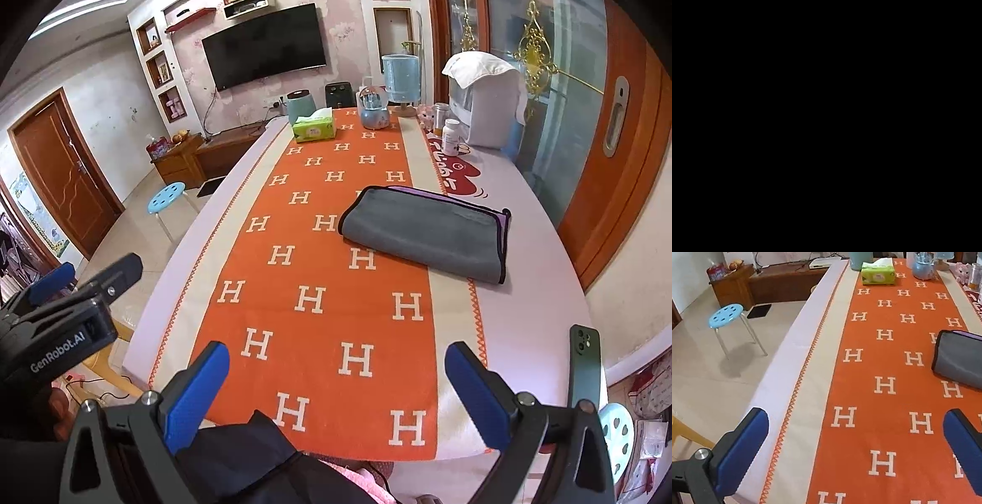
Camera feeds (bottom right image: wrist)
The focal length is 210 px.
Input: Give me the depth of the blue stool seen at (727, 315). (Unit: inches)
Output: 55.8 in from the camera.
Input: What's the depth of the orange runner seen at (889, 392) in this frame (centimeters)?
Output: Roughly 42.7 cm from the viewpoint.
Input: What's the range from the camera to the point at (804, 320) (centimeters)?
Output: 66.1 cm.
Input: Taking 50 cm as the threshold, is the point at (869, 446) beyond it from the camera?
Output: nope
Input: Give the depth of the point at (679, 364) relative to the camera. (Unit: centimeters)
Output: Close to 194.0 cm.
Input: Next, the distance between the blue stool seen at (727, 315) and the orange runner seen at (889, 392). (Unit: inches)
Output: Straight line: 55.9 in.
